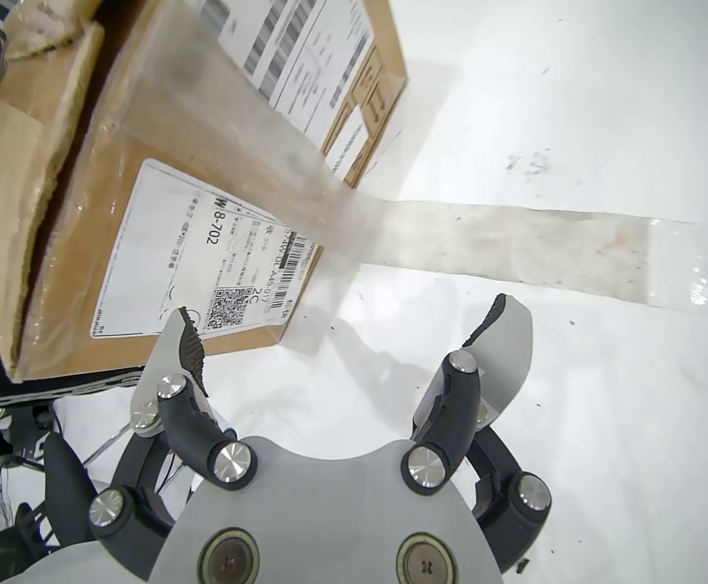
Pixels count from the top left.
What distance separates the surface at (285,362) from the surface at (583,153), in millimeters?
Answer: About 258 millimeters.
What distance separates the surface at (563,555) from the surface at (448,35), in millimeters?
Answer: About 360 millimeters.
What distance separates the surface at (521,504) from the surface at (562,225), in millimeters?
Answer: About 155 millimeters.
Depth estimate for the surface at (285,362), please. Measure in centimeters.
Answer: About 22.7 centimeters.
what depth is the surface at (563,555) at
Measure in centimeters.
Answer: About 13.4 centimeters.
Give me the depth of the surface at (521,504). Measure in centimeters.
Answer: About 6.4 centimeters.
